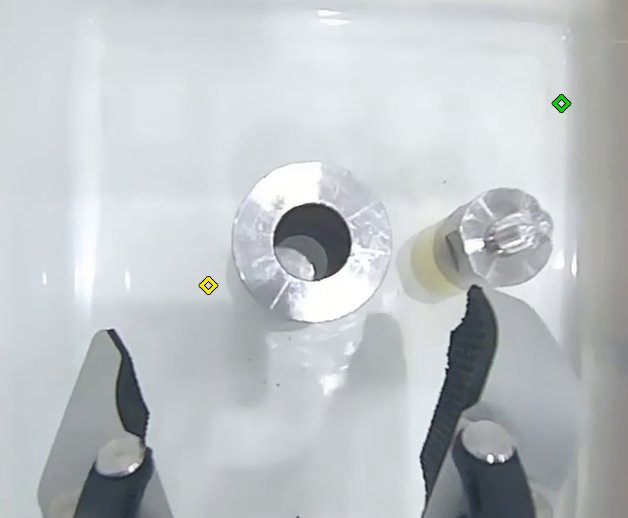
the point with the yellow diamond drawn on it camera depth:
168 millimeters
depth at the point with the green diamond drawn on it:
180 millimeters
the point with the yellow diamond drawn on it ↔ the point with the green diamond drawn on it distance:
137 millimeters
